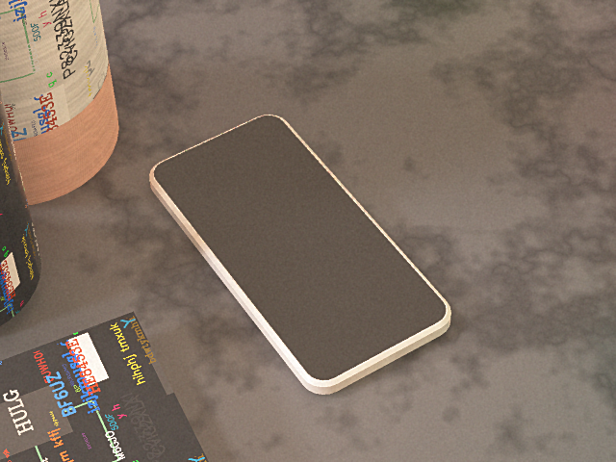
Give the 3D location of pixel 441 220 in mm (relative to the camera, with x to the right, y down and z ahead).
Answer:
(57, -4, 665)

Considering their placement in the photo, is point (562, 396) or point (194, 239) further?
point (194, 239)

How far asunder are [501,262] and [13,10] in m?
0.222

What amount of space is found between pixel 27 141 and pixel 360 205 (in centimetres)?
14.2

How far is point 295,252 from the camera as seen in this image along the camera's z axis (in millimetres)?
645

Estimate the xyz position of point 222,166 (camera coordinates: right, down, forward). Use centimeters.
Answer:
(-3.7, -2.8, 67.7)

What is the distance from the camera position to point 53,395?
0.588 metres

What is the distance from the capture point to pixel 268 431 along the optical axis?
0.597 m

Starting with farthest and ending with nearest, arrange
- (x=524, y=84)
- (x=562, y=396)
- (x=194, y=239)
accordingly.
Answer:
(x=524, y=84) → (x=194, y=239) → (x=562, y=396)

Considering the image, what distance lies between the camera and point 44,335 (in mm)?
630

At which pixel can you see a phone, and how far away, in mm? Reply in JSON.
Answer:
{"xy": [299, 253], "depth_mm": 644}

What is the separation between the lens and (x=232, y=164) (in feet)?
2.225

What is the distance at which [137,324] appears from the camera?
60.9cm

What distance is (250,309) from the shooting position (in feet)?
2.059

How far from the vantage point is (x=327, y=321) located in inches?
24.44

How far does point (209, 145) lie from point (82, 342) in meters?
0.123

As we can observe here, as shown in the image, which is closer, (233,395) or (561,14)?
(233,395)

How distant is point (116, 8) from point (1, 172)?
0.200 metres
